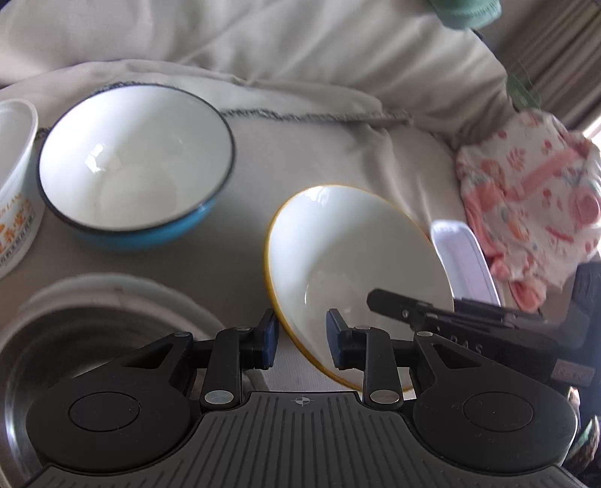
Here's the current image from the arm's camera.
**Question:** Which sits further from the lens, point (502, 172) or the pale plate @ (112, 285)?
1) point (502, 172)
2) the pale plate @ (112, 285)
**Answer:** 1) point (502, 172)

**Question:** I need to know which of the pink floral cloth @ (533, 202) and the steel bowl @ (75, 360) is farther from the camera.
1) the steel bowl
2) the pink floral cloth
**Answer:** 2) the pink floral cloth

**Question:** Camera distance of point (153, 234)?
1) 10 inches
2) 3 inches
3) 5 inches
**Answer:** 3) 5 inches

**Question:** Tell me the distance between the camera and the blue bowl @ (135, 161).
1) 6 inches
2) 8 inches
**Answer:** 2) 8 inches

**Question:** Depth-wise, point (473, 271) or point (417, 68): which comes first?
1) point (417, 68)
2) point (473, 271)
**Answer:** 2) point (473, 271)

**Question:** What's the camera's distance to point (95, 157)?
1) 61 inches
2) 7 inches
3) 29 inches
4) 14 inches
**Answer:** 2) 7 inches

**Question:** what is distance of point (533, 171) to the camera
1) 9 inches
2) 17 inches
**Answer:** 2) 17 inches

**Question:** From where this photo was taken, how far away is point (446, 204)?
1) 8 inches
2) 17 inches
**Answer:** 2) 17 inches

